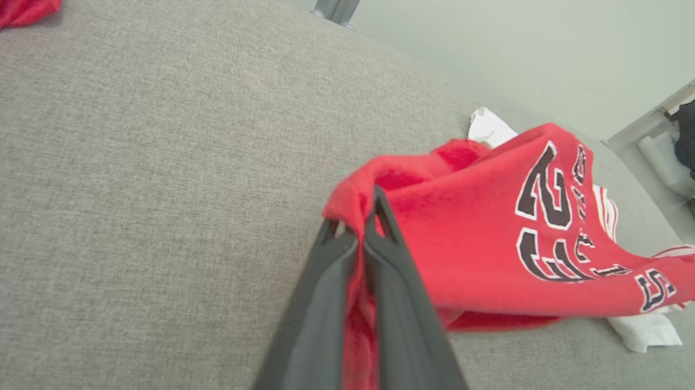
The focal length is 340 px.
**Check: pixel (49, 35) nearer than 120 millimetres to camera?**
no

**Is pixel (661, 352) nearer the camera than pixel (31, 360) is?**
no

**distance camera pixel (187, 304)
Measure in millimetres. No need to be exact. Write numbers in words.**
one hundred fifty-three millimetres

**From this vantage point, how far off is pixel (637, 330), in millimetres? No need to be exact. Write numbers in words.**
two hundred seventy-nine millimetres

